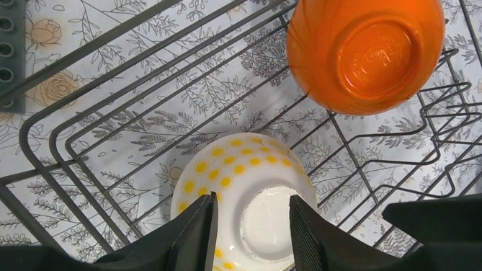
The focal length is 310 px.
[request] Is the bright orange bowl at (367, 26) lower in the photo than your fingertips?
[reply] No.
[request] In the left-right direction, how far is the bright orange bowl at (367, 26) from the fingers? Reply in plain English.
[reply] 2.8 in right to line up with the bright orange bowl at (367, 26).
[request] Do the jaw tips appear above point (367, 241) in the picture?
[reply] Yes.
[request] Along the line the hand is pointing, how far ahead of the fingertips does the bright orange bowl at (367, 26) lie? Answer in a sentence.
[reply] That'd be 4.1 in.
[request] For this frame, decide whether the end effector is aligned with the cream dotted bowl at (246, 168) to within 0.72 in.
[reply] no
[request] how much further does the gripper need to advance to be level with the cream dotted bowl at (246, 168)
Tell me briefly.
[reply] 1.8 in ahead.
